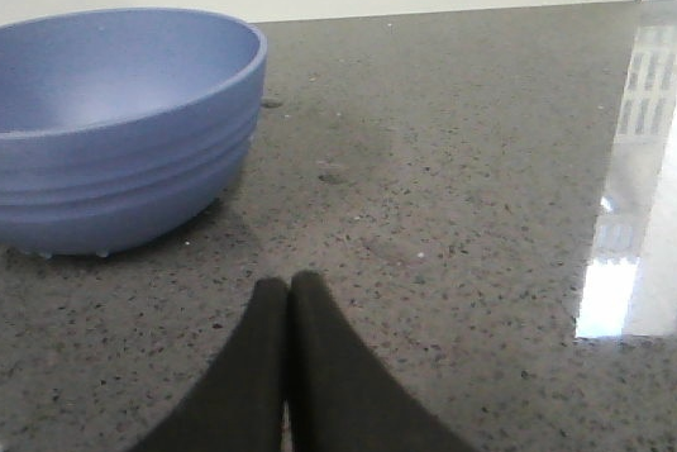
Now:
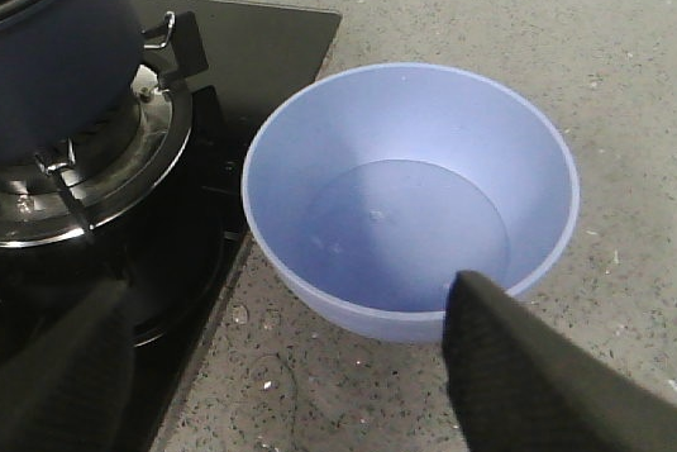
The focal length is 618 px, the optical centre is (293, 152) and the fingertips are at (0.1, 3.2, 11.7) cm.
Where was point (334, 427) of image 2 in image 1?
[4, 377]
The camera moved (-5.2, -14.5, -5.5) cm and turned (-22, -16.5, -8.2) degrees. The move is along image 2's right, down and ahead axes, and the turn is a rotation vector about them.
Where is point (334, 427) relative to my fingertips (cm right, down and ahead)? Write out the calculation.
Match in image 1: (4, 377)
Lens distortion: small
Corrected for the turn = (4, 377) rotated by (22, 16.5, 8.2) degrees = (201, 96)
Shift in y = 96 - 427 = -331 px
Pixels from centre = 96 - 152 = -56 px
Depth = (focal length * move down - pixels from centre * move ahead) / shift = (618 * (-14.5) - (-56) * (-5.5)) / (-331) = (-8961 - 308) / (-331) = -9269 / (-331) = 28.0 cm
Right of the camera: about 1.9 cm
Down from the camera: about 12.3 cm
From the fingertips = (right, down, depth) - fingertips = (1.9, 12.3, 28.0) - (0.1, 3.2, 11.7) = (1.8, 9.1, 16.3) cm
Between the fingers? no
